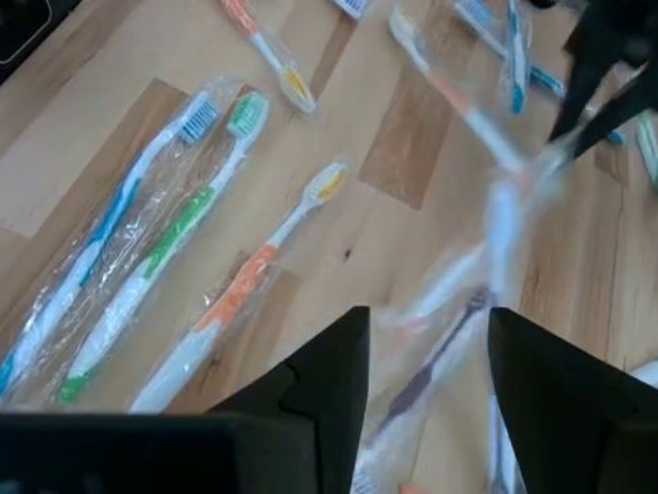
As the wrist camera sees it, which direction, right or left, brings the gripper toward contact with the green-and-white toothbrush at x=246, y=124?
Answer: left
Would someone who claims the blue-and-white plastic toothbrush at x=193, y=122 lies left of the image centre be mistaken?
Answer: no
